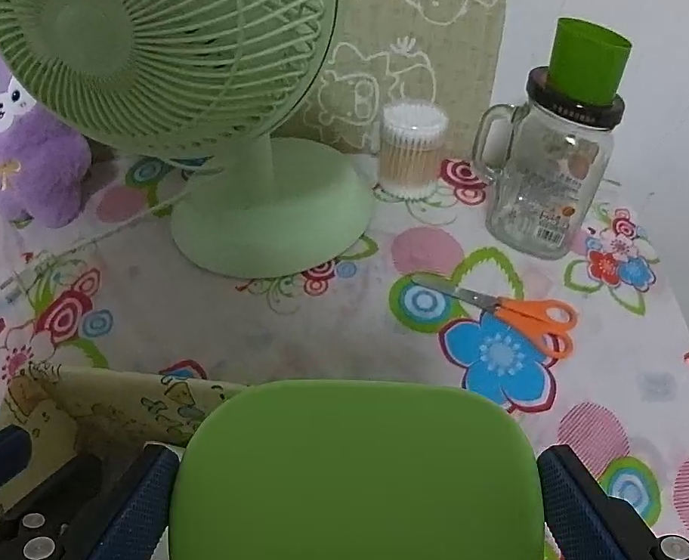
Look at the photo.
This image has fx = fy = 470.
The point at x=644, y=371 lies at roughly 11.2 inches from the camera.
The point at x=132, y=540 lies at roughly 3.1 inches from the camera.
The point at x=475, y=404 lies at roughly 4.4 inches from the camera.
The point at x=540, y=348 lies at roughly 11.8 inches from the camera.
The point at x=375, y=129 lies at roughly 17.4 inches from the camera.
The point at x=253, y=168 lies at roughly 13.8 inches from the camera.
